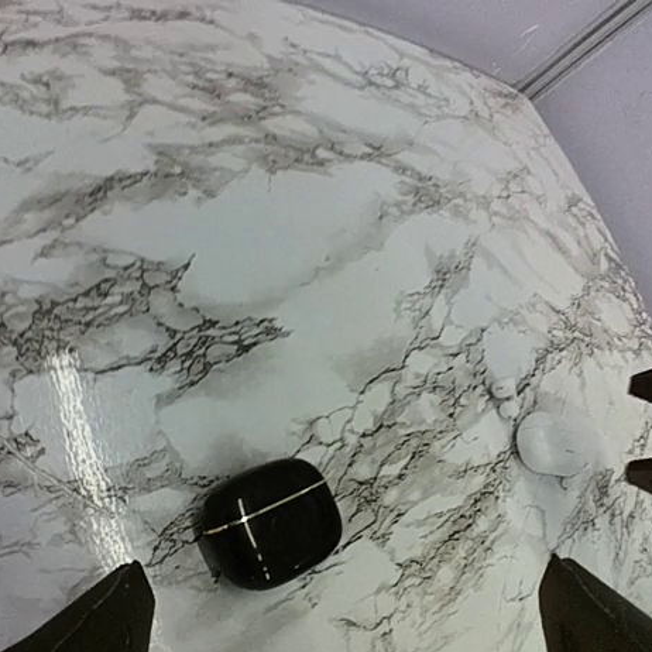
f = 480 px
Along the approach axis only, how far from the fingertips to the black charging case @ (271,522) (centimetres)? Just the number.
5.8
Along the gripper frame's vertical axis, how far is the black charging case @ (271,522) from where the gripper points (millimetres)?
36 down
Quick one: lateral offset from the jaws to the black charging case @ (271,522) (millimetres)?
26 left
